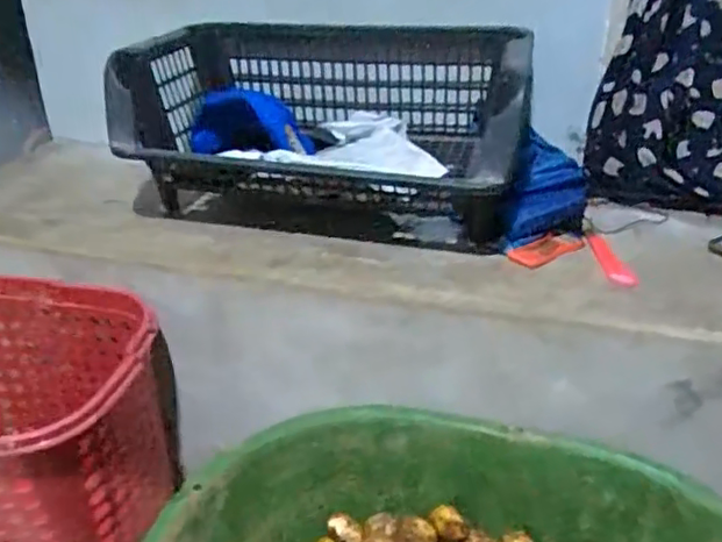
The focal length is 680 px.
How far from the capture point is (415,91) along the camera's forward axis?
1.187 m

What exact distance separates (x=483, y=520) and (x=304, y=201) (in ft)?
1.673

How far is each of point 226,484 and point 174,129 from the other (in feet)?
1.893

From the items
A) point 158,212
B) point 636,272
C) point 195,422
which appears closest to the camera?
point 636,272

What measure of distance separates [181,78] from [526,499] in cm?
84.3

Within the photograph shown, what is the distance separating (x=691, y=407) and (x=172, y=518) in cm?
62.6

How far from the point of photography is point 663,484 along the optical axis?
79.4cm

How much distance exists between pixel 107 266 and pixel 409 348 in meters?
0.468

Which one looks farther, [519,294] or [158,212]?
[158,212]

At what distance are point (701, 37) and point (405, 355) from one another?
2.052 ft

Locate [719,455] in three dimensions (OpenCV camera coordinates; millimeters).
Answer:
(439, 226, 833)

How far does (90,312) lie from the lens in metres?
1.039

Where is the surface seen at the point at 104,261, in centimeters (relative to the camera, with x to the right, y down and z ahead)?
(-38.2, -1.5, 101.1)

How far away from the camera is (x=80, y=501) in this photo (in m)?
0.854

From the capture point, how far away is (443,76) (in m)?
1.159

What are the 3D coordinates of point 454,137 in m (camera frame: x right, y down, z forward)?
(0.164, -0.235, 1.198)

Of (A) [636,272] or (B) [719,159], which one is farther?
(B) [719,159]

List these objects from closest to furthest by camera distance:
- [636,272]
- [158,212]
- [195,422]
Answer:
1. [636,272]
2. [195,422]
3. [158,212]

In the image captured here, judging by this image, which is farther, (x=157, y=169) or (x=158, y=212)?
(x=158, y=212)

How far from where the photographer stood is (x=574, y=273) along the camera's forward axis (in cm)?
92.8

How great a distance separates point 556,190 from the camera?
105.8 cm

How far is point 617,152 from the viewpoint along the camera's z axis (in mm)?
1111

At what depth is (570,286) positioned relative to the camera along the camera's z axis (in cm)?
89.6
